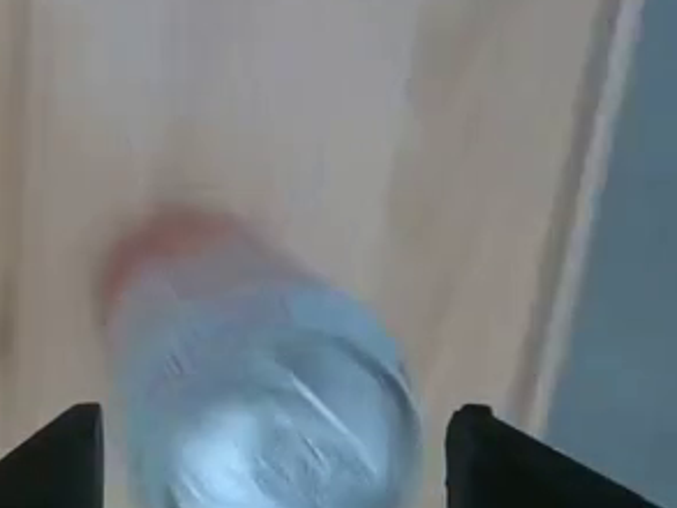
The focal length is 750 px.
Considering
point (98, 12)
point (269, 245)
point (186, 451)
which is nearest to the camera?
point (186, 451)

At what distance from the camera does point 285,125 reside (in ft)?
0.837

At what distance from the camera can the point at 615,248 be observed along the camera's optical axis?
1.287 metres

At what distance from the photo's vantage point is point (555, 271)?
313 millimetres

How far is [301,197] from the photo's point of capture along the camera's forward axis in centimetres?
26.3

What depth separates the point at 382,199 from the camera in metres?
0.275

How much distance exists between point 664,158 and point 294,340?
4.075 feet

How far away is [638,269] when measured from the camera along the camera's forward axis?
1.313 metres

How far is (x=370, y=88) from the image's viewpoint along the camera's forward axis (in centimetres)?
26.4

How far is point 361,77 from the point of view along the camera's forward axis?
262 millimetres

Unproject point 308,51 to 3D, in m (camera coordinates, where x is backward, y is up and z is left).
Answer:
(-0.253, 0.066, 0.011)

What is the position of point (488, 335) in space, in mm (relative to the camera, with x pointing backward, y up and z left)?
(-307, -33, -58)

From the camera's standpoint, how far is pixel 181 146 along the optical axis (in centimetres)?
24.3

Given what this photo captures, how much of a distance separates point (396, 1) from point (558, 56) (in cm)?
6.7

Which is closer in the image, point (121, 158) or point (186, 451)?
point (186, 451)

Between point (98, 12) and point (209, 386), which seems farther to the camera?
point (98, 12)

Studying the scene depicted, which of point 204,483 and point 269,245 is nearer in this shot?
point 204,483

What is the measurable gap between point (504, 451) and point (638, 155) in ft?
4.143

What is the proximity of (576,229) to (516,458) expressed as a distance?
0.239 m

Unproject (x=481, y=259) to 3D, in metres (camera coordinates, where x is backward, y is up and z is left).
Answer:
(-0.297, -0.003, -0.053)

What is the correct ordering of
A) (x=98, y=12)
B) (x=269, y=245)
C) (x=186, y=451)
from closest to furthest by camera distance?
1. (x=186, y=451)
2. (x=98, y=12)
3. (x=269, y=245)

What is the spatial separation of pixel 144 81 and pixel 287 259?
77 mm

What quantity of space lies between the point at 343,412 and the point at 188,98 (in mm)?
126
